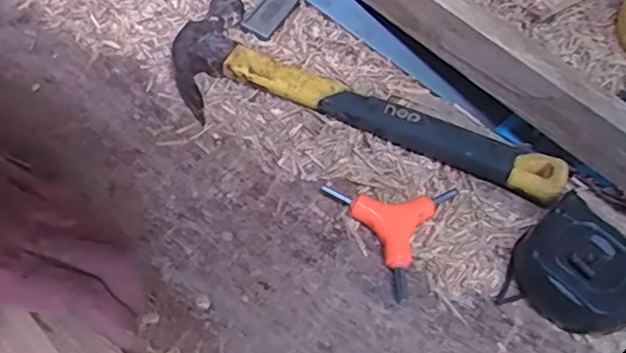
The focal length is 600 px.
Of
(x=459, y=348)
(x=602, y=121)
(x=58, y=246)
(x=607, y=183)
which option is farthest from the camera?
(x=607, y=183)

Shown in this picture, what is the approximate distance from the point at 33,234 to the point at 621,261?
1.202ft

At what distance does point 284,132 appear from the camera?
47.6 centimetres

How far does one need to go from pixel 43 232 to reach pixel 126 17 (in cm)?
26.3

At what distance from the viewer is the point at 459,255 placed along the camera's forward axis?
43.0cm

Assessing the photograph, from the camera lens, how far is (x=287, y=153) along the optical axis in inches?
18.32

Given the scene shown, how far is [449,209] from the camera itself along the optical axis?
449 millimetres

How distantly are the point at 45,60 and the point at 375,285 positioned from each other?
12.86 inches

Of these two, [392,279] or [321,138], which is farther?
[321,138]

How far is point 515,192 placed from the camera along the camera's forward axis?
1.532 ft

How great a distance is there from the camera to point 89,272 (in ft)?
1.063

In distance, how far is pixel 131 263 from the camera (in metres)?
0.337

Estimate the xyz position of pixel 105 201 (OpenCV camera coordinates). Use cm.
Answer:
(-14.9, 1.8, 43.3)

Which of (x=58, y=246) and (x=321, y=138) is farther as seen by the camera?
(x=321, y=138)

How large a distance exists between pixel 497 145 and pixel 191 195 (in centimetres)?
23.8

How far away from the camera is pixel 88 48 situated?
1.682ft

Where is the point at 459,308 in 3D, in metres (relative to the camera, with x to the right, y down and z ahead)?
(0.101, 0.091, 0.410)

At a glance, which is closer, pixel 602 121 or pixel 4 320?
pixel 4 320

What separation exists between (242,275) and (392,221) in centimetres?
11.1

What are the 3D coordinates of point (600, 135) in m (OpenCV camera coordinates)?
(0.217, -0.031, 0.445)

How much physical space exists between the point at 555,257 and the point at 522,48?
162 mm

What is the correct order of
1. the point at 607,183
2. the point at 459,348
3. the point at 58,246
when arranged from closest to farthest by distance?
the point at 58,246 → the point at 459,348 → the point at 607,183

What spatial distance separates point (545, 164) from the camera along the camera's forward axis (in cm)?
46.3
